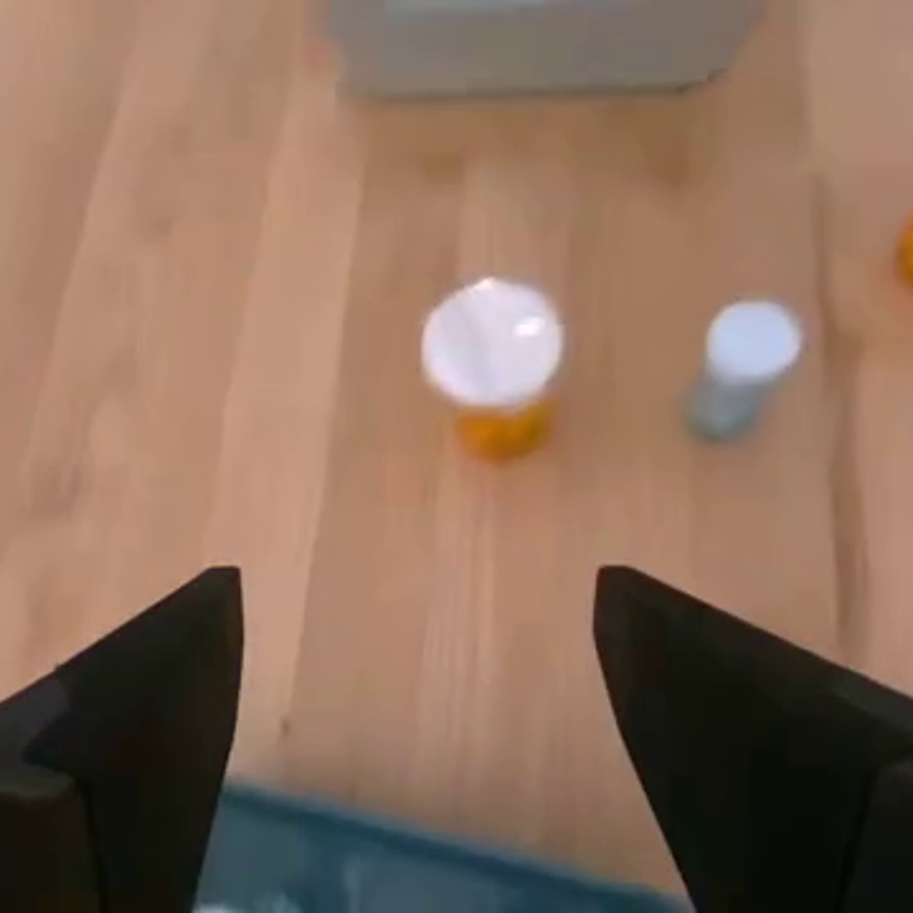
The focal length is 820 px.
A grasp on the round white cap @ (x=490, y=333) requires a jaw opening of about 0.044 m.
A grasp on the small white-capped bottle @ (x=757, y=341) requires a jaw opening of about 0.023 m.
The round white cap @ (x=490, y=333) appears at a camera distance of 0.266 m.
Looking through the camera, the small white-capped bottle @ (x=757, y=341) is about 0.250 m away.
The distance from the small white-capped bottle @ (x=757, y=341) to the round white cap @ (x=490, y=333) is 0.081 m.
